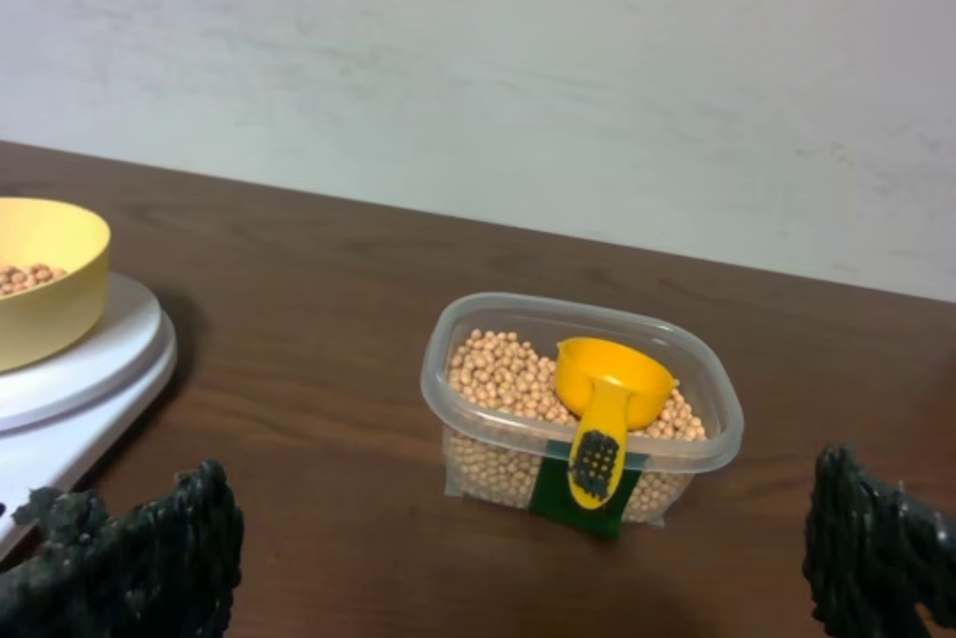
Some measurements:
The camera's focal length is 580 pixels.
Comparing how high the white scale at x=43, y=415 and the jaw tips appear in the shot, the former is higher.
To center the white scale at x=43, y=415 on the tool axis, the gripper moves 216 millimeters to the left and 79 millimeters down.
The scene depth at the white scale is 261 millimeters.
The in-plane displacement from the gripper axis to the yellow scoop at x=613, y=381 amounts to 55 millimeters to the right and 96 millimeters down.
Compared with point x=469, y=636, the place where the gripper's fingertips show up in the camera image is higher.
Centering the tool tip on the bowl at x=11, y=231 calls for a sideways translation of 279 millimeters to the left.
